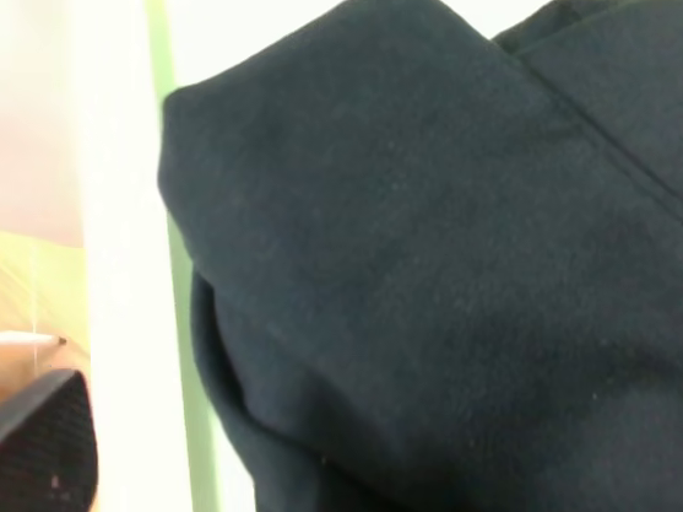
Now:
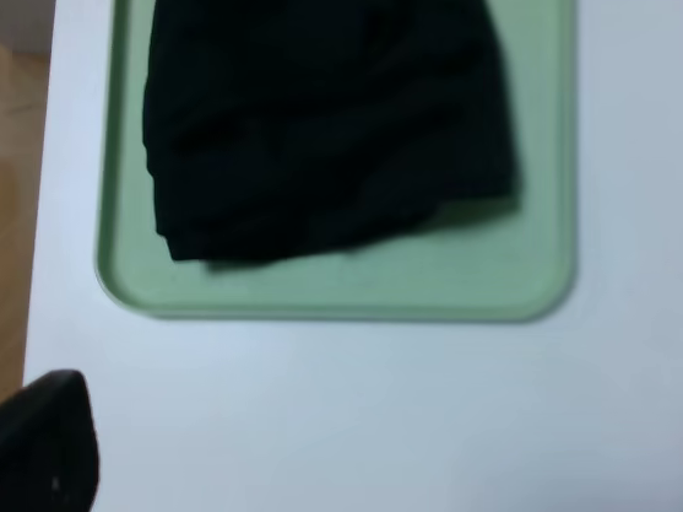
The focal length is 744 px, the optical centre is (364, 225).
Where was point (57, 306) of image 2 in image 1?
out of view
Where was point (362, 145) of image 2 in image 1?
out of view
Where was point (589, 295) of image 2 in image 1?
out of view
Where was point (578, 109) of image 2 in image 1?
out of view
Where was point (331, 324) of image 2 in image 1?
out of view
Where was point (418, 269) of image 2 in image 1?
out of view
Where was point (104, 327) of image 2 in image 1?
out of view
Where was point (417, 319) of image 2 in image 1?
out of view
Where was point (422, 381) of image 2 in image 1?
out of view
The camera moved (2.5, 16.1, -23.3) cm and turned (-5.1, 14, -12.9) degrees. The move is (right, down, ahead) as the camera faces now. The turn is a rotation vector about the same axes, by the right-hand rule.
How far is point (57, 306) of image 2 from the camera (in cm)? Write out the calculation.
In image 1: out of view, so can't triangulate
Depth by eye ≈ 43.2 cm
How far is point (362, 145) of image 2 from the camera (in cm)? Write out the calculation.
In image 1: out of view, so can't triangulate
Depth by eye ≈ 37.5 cm
